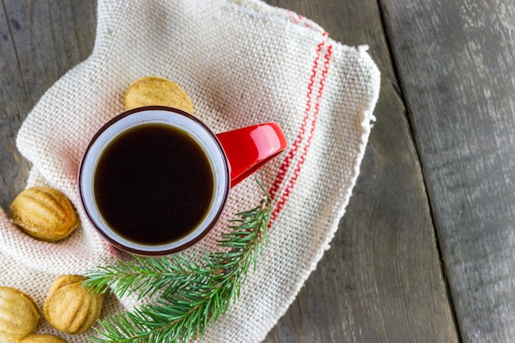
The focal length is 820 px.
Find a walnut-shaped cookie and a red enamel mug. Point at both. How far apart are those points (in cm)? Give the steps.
Walnut-shaped cookie: at (71, 305), depth ≈ 50.0 cm
Red enamel mug: at (165, 177), depth ≈ 46.7 cm
Offset across the image ≈ 9.9 cm
Depth offset = 50.0 - 46.7 = 3.3 cm
Straight-line distance = sqrt(offset across the image^2 + depth offset^2) = sqrt(9.9^2 + 3.3^2) = 10.4 cm
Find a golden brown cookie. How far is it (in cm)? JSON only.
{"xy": [44, 214], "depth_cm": 50.2}
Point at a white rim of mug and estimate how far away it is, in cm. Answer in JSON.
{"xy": [144, 119], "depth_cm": 46.6}
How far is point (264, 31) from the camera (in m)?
0.53
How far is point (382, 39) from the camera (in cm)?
56.7
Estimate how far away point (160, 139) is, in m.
0.47
